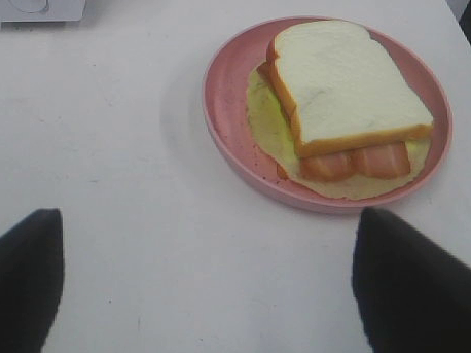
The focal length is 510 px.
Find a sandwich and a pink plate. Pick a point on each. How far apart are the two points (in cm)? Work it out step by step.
Sandwich: pixel (335, 113), depth ≈ 39.7 cm
Pink plate: pixel (225, 79), depth ≈ 46.8 cm
Difference in the image plane ≈ 8.8 cm
Depth difference = 46.8 − 39.7 = 7.1 cm
Straight-line distance = √(difference in the image plane² + depth difference²) = √(8.8² + 7.1²) = 11.3 cm
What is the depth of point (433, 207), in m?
0.406
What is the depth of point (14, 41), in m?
0.513
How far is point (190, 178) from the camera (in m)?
0.416
